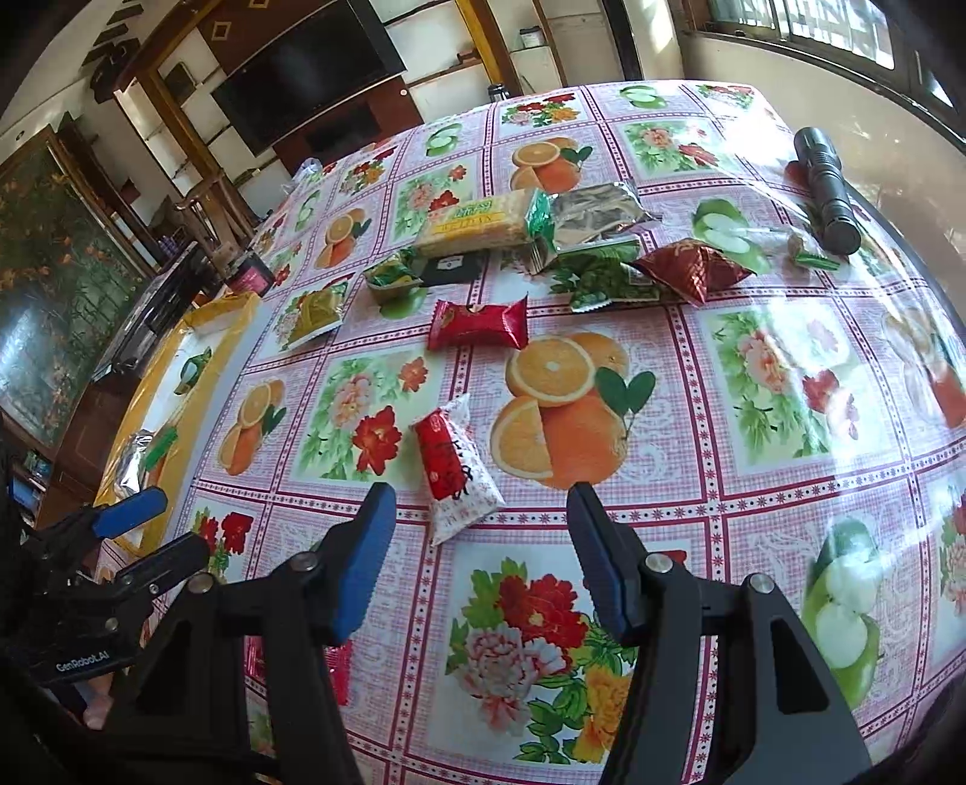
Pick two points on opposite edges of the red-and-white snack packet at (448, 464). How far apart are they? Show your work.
True span ≈ 5.3 cm
Endpoints: (431, 413), (469, 525)
Span in the image = √((469 − 431)² + (525 − 413)²) = 118 px
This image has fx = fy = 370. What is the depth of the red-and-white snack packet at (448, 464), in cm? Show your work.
Depth = focal length × true span / span in the image = 370 × 5.3 / 118 = 16.6 cm
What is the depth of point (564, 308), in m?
0.21
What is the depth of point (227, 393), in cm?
29.8
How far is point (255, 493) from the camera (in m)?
0.22
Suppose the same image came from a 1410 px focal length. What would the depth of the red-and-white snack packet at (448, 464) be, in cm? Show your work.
Depth = focal length × true span / span in the image = 1410 × 5.3 / 118 = 63.3 cm
